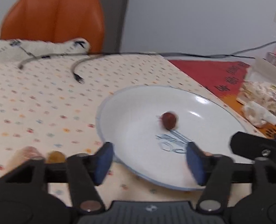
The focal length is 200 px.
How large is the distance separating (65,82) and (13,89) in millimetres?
105

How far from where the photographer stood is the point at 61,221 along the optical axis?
0.053 metres

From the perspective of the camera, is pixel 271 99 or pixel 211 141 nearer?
pixel 211 141

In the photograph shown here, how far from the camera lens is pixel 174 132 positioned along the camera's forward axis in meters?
0.291

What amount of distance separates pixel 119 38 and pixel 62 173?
185.8cm

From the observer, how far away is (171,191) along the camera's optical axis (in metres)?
0.210

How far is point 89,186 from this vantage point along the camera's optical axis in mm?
76

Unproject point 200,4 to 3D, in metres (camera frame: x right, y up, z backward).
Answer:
(0.338, 0.596, -0.975)

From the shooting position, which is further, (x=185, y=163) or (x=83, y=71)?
(x=83, y=71)

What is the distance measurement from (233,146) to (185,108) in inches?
7.67

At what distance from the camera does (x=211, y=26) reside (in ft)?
3.103

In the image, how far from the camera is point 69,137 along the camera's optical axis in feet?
0.832

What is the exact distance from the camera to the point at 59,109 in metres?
0.299

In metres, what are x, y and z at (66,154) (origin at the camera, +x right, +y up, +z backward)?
(-0.085, -0.051, -0.229)

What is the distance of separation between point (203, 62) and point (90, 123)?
1.645 feet

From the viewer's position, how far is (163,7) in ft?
4.045

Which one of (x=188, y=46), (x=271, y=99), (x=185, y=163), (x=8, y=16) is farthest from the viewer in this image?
(x=188, y=46)
